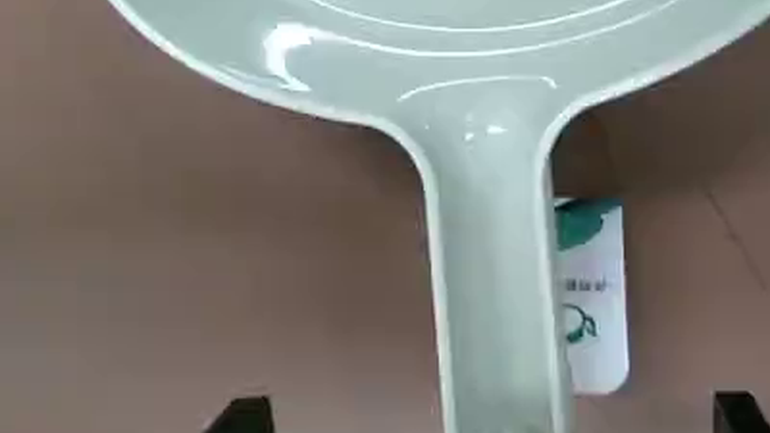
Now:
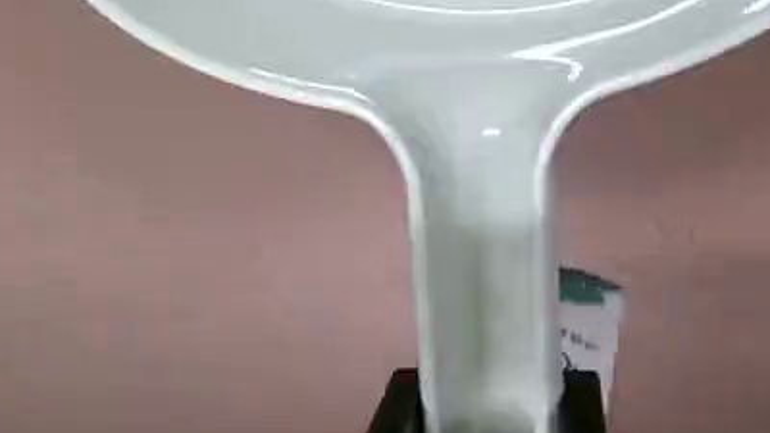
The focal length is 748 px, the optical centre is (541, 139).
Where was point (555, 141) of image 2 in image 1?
moved
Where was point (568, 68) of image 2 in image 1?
moved
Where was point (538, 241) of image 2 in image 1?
moved
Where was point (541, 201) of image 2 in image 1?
moved
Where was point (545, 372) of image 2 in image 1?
moved
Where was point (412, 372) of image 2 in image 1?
on the gripper
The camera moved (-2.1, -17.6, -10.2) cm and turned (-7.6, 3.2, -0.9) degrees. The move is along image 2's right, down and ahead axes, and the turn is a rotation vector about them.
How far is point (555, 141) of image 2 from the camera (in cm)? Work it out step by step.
In image 1: it moved, so can't triangulate
Depth ≈ 14.7 cm
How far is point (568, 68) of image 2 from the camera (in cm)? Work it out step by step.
In image 1: it moved, so can't triangulate
Depth ≈ 16.4 cm
